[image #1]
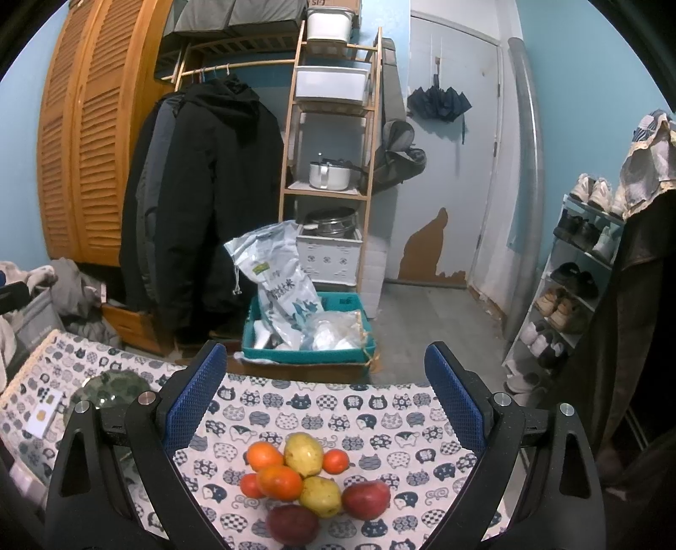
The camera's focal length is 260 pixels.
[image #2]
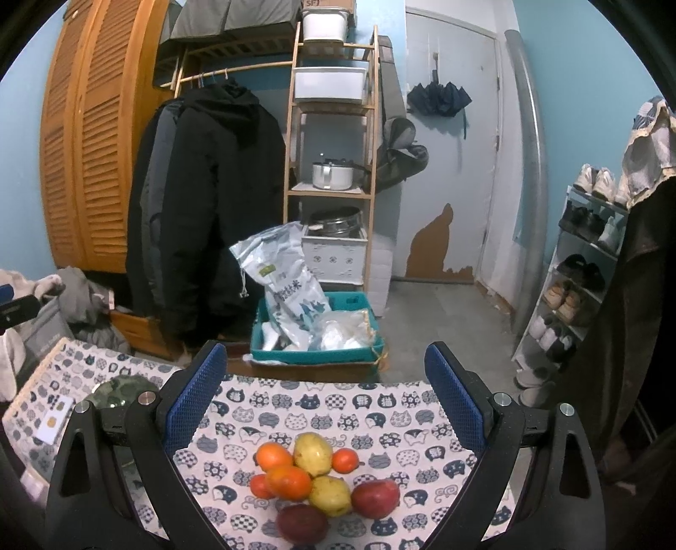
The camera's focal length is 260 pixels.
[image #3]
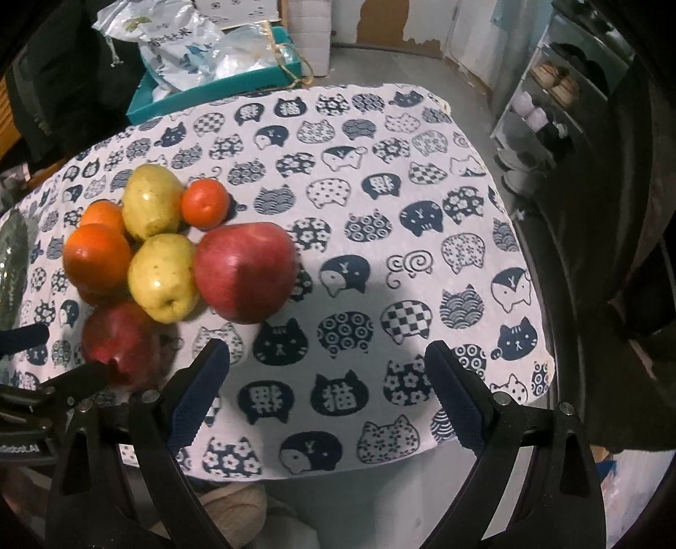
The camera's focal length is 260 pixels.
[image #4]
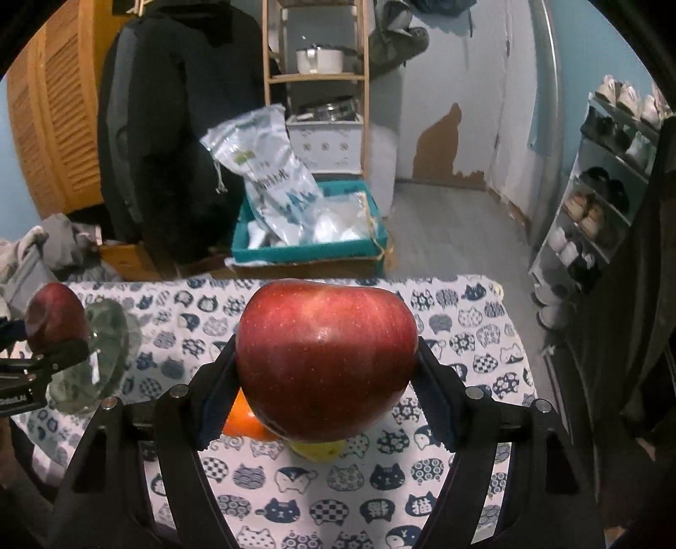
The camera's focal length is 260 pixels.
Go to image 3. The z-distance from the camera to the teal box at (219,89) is 35.2 centimeters.
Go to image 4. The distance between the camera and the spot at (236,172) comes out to 52.0 centimeters.
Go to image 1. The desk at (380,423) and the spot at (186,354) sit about 79.0 centimeters from each other.
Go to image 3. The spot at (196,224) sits 20.7 centimeters from the camera.
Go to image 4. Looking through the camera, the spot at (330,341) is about 8.0 centimeters away.
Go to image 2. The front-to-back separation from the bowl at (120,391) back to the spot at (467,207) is 116.7 centimeters.
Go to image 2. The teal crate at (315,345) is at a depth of 68.6 centimeters.
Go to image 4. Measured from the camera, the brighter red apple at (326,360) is 7.9 centimeters away.
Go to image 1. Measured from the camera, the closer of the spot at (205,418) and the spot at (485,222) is the spot at (205,418).
